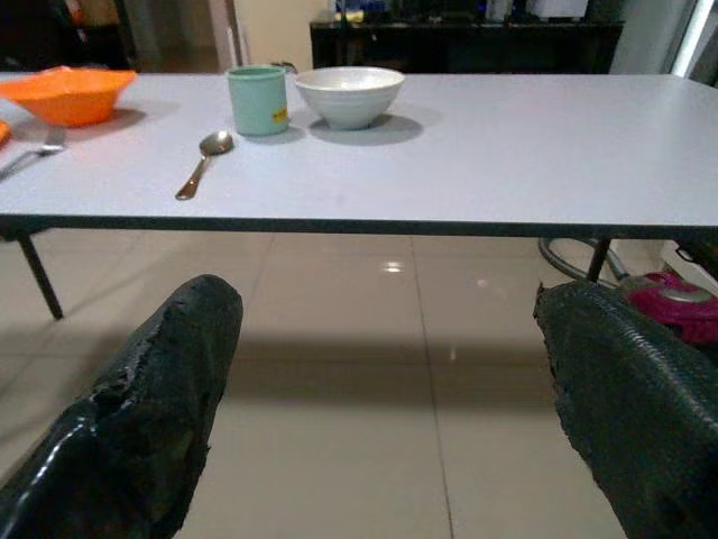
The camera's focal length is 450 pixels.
What's the grasp width for the cup in centimeters? Digits only.
7.0
Guess how far the handle at [185, 193] is from the lens. (in centimeters) Digits only.
44.5
Tell me the distance between the white bowl at [348, 106] and the cup at [258, 92]. (in centimeters) Digits only.
11.1
